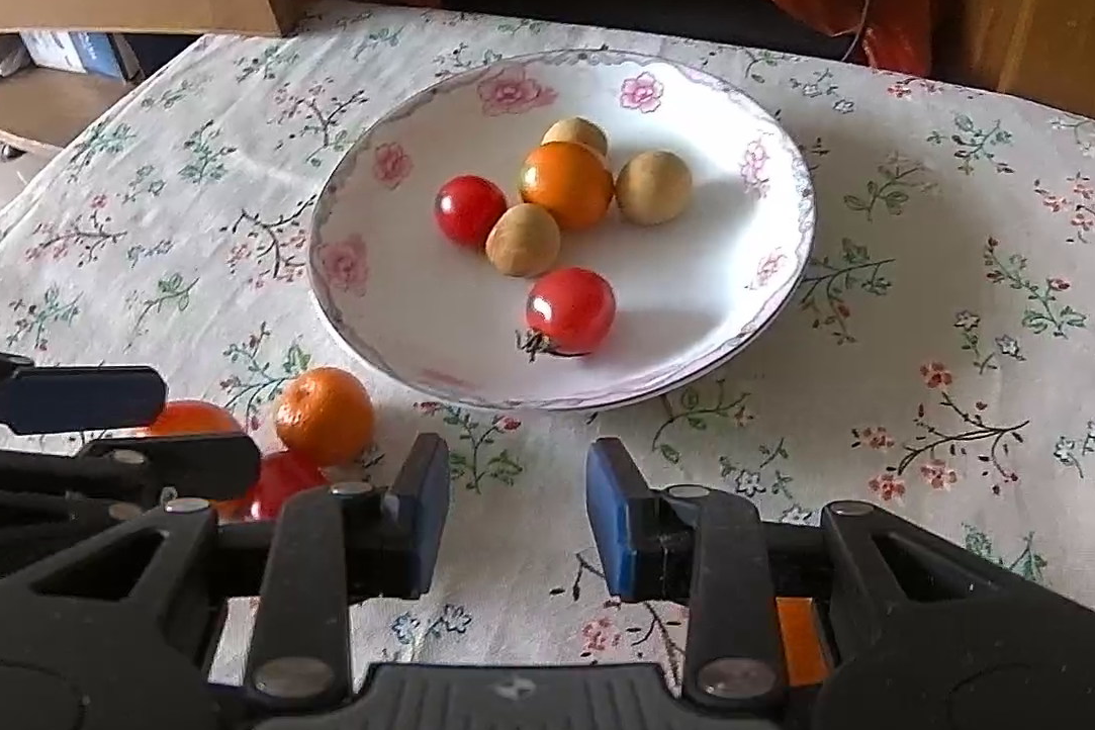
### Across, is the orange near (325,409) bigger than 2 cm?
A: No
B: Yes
B

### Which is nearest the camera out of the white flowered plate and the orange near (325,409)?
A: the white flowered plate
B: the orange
B

